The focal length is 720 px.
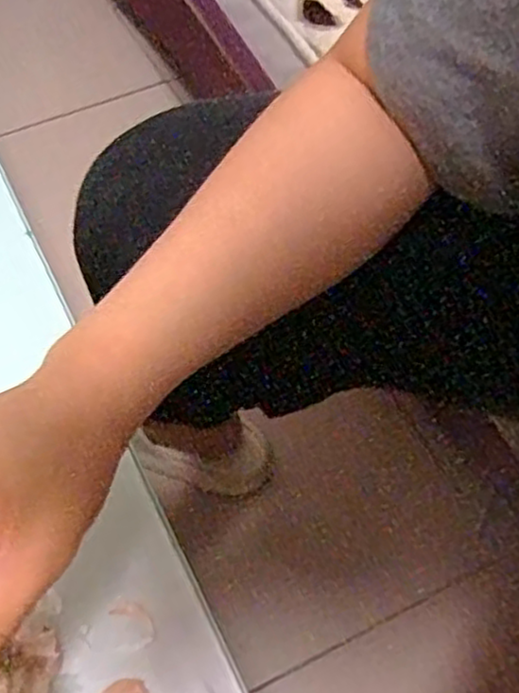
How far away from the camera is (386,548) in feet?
2.657

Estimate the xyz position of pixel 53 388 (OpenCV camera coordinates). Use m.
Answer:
(-0.071, 0.014, 0.237)

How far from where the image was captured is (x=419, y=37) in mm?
301

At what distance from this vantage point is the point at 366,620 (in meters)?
0.781

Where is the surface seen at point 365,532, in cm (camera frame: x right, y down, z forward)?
(10.3, 19.5, 81.1)

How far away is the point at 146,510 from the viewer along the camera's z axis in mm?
336

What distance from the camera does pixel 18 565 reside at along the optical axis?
0.203 metres

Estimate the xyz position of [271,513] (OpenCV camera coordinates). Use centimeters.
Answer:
(0.5, 17.8, 80.1)

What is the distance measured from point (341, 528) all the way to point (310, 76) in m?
0.560

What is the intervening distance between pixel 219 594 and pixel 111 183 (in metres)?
0.483

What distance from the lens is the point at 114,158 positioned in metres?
0.425

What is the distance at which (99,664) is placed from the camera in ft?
0.981

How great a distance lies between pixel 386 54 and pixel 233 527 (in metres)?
0.574

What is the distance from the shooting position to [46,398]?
0.763 feet

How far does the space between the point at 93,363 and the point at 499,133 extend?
204 millimetres

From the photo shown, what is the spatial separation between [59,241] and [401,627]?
76.0 cm

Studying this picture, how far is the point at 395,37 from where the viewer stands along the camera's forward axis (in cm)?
30.9

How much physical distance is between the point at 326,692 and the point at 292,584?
0.100 meters
